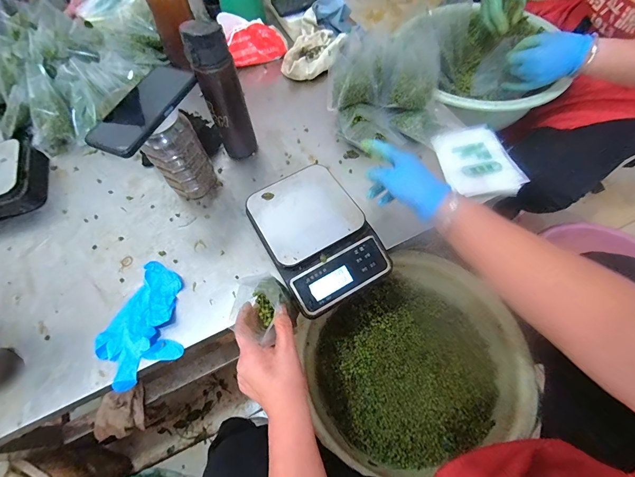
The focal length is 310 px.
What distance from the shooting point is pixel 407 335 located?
1.905 ft

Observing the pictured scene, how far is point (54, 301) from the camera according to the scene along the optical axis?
48.7 centimetres

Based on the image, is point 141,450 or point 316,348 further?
point 141,450

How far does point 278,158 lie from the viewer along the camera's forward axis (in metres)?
0.604

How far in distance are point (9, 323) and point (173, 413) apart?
0.432m

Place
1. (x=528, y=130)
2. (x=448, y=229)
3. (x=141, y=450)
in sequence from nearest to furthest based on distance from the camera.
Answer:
1. (x=448, y=229)
2. (x=528, y=130)
3. (x=141, y=450)

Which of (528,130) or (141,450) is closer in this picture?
(528,130)

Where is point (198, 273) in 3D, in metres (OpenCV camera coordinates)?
(-0.188, 0.056, 0.494)

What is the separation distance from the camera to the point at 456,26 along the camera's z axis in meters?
0.650

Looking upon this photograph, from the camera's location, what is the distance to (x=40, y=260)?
1.729 feet

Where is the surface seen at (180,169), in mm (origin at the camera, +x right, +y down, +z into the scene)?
(-224, -113, 509)

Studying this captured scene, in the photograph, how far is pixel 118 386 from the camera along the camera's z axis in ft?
1.395

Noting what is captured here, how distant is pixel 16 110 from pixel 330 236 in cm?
71.2

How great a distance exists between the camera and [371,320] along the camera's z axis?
23.35 inches

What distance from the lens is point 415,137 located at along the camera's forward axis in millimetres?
571

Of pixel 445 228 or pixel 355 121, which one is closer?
pixel 445 228

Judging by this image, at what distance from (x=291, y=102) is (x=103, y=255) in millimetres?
473

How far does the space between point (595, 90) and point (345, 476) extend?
2.852 feet

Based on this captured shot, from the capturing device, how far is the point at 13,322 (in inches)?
18.74

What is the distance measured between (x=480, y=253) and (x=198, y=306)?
39.1 centimetres

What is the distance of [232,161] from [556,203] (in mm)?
665

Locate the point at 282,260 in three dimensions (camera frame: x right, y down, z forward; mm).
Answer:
(-48, 31, 436)

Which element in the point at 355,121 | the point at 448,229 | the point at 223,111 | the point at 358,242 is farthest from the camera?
the point at 355,121
